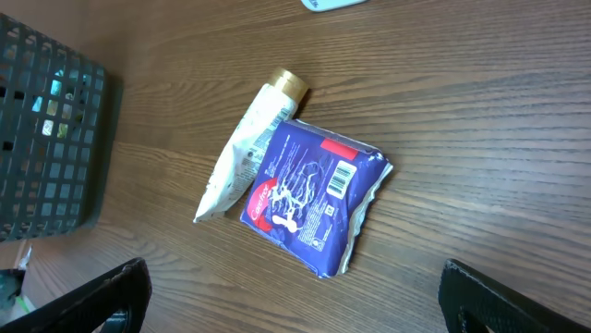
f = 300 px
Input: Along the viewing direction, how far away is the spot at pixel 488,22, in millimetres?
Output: about 284 millimetres
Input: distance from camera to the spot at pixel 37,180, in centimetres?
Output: about 51.8 centimetres
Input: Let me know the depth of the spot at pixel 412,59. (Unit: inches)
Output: about 12.5 inches
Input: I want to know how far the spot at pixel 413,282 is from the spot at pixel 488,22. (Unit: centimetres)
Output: about 25.9 centimetres
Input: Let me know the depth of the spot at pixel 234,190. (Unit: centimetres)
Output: about 38.3 centimetres
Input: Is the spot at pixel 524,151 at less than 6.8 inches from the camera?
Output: no
